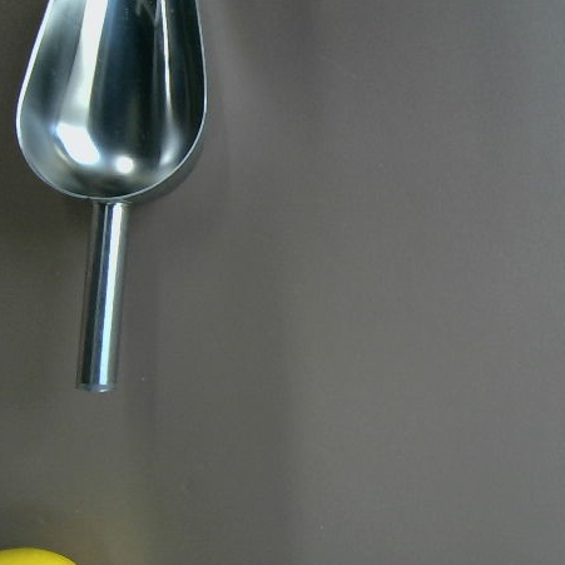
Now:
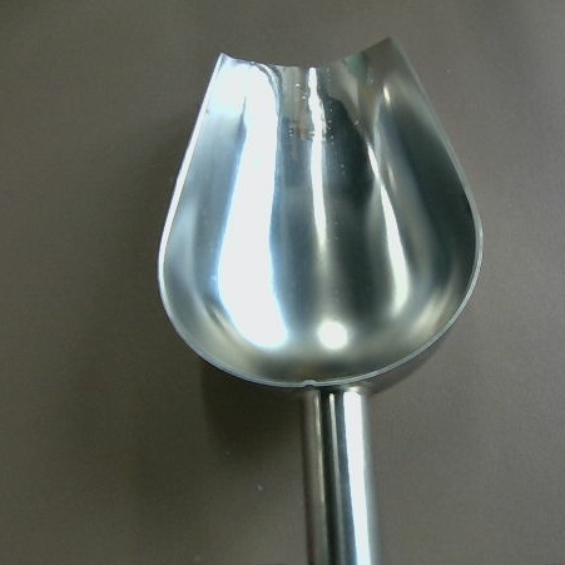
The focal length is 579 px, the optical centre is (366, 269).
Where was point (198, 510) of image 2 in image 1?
[58, 248]
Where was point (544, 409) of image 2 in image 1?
[259, 223]
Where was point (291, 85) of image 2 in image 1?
out of view
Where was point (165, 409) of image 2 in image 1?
[41, 189]
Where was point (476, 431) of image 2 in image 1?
[218, 230]
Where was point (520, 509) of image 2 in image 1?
[234, 274]
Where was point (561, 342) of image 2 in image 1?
[279, 186]
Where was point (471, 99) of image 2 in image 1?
[260, 0]
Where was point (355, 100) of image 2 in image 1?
out of view
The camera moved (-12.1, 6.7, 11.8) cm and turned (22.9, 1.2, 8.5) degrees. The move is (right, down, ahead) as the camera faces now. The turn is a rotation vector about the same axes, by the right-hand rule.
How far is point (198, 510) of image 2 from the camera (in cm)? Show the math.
In image 1: (58, 248)
Lens distortion: small
Corrected for the turn = (58, 248) rotated by (-22.9, -1.2, -8.5) degrees = (33, 543)
Shift in x = 33 − 198 = -165 px
Pixels from centre = 33 − 366 = -333 px
Depth = (focal length × move right − pixels from centre × move ahead) ÷ shift = (579 × (-12.1) − (-333) × 11.8) ÷ (-165) = (-7005.9 − (-3929.4)) ÷ (-165) = -3076.5 ÷ (-165) = 18.6 cm
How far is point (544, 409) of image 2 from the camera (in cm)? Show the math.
In image 1: (259, 223)
Lens distortion: small
Corrected for the turn = (259, 223) rotated by (-22.9, -1.2, -8.5) degrees = (252, 479)
Shift in x = 252 − 544 = -292 px
Pixels from centre = 252 − 366 = -114 px
Depth = (focal length × move right − pixels from centre × move ahead) ÷ shift = (579 × (-12.1) − (-114) × 11.8) ÷ (-292) = (-7005.9 − (-1345.2)) ÷ (-292) = -5660.7 ÷ (-292) = 19.4 cm
